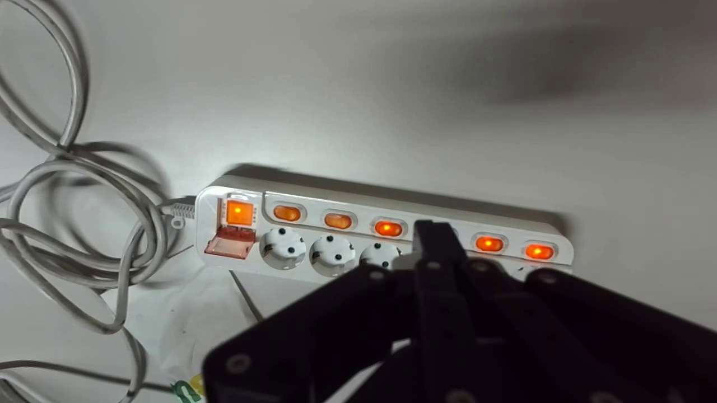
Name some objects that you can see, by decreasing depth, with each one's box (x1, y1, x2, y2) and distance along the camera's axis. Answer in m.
clear plastic bag: [125, 267, 257, 403]; 0.405 m
gray power cable: [0, 0, 193, 403]; 0.372 m
white power strip: [195, 176, 574, 285]; 0.340 m

